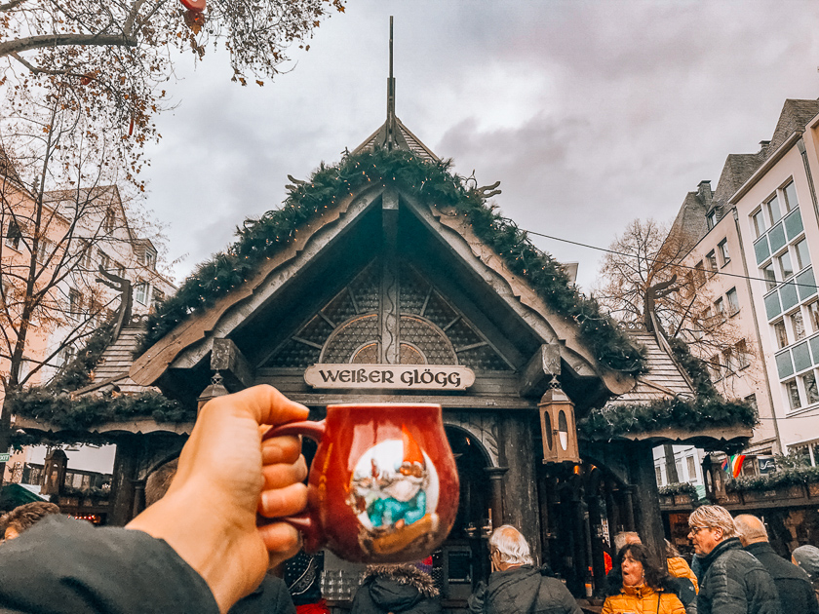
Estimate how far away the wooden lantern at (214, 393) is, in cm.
511.3
